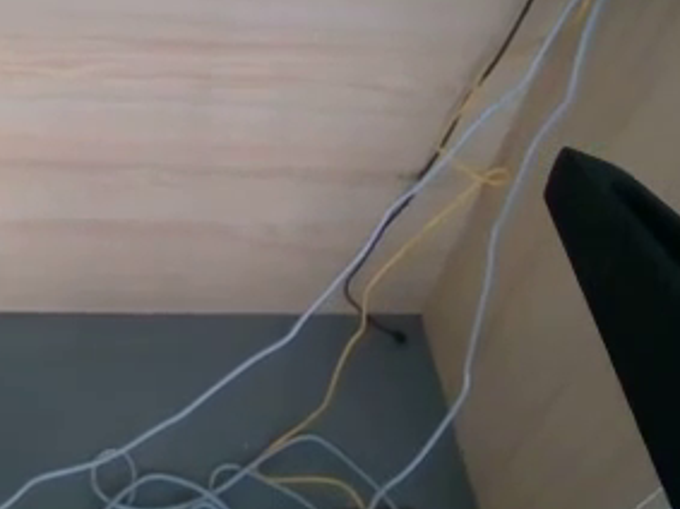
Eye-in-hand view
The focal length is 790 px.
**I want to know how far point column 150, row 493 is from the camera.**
0.995 meters

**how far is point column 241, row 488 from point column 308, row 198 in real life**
0.382 meters

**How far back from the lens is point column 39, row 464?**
0.973 meters

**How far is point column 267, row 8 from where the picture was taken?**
0.793 meters

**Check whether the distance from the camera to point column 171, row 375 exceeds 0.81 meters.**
yep

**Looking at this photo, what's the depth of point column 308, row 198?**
1.025 meters

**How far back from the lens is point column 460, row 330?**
1.137 meters

